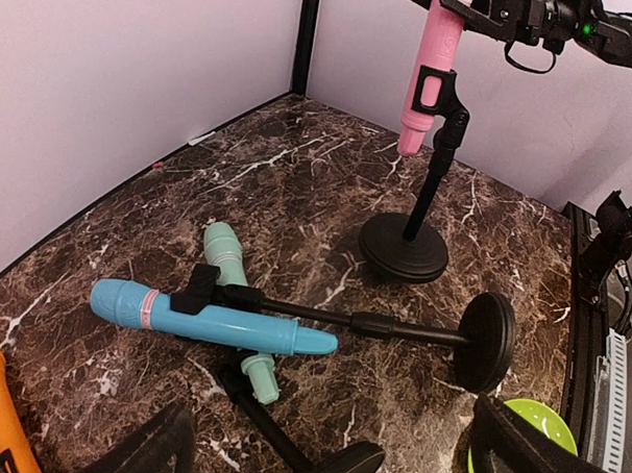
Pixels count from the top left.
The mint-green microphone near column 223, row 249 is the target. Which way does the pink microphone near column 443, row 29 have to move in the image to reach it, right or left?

Left.

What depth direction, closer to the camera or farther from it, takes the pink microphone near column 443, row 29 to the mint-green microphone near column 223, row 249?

Farther.

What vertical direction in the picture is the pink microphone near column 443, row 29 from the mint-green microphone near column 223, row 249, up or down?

Up.

